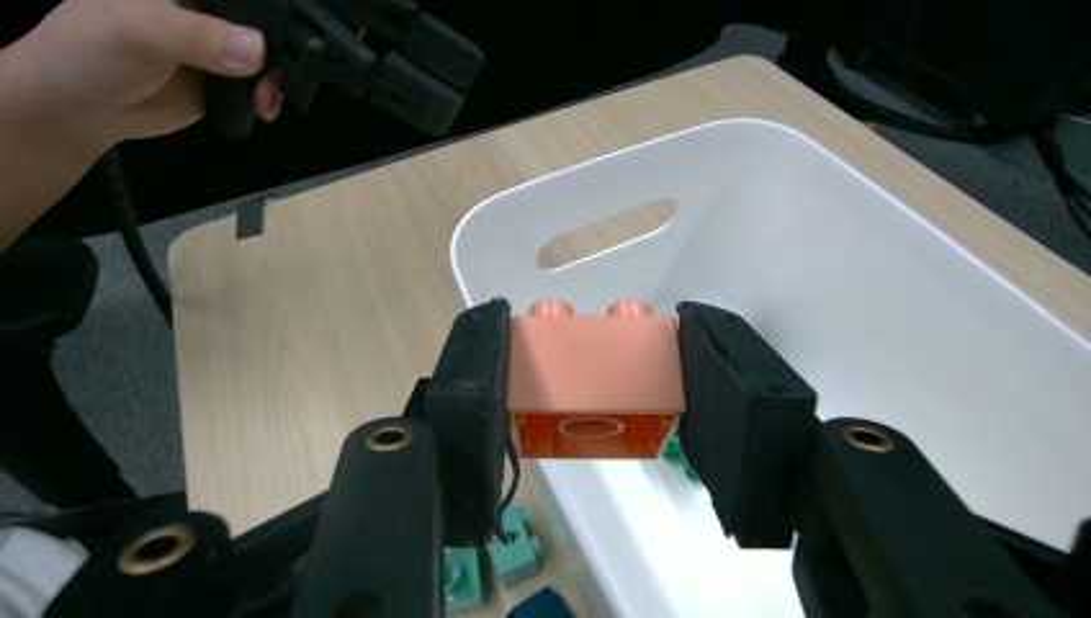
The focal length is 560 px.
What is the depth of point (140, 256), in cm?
38.4
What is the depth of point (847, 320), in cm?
28.1
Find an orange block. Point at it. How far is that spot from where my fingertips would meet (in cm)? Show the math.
Where the fingertips would meet: pixel (588, 341), depth: about 11.2 cm
Orange block: pixel (595, 397), depth: about 9.4 cm
Ahead = object depth - fingertip depth = 9.4 - 11.2 = -1.8 cm
Right of the fingertips: about 0.0 cm
Down from the fingertips: about 0.8 cm
Distance = sqrt(ahead^2 + right^2 + down^2) = sqrt((-1.8)^2 + 0.0^2 + 0.8^2) = 2.0 cm
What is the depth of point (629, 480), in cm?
31.2
